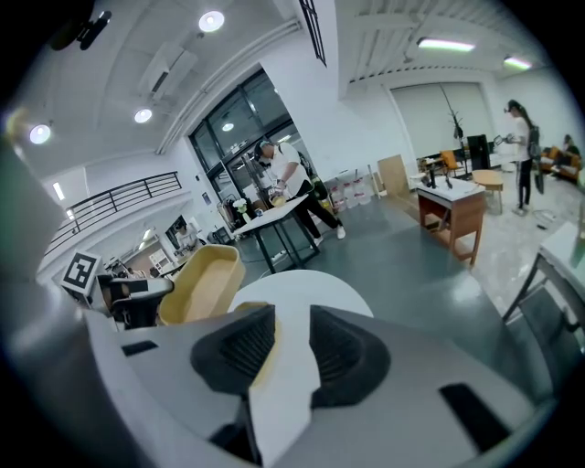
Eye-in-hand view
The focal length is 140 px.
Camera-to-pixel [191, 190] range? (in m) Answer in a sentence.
The range from the camera to pixel [191, 190] is 4.22 m.
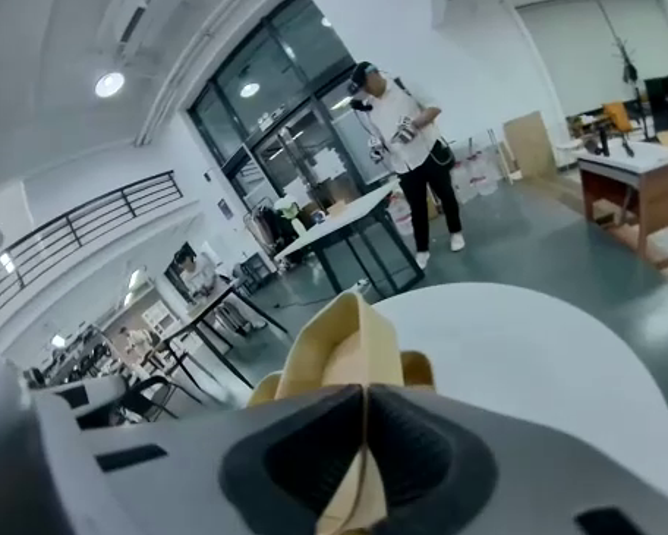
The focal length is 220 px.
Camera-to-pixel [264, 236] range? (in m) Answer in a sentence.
The range from the camera to pixel [264, 236] is 4.21 m.
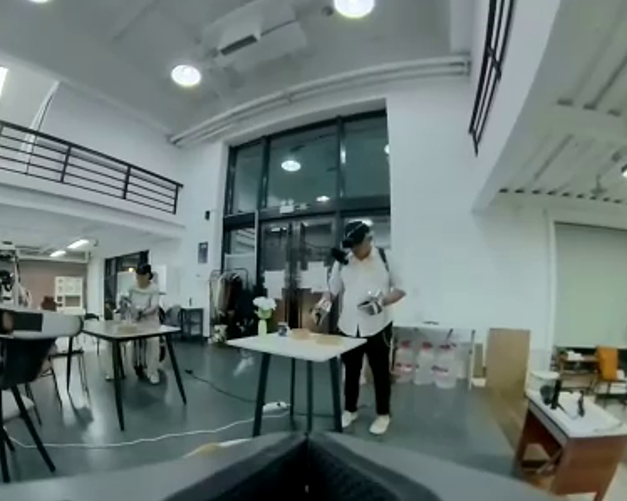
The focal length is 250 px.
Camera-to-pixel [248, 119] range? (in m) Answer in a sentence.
The range from the camera to pixel [248, 119] is 5.13 m.
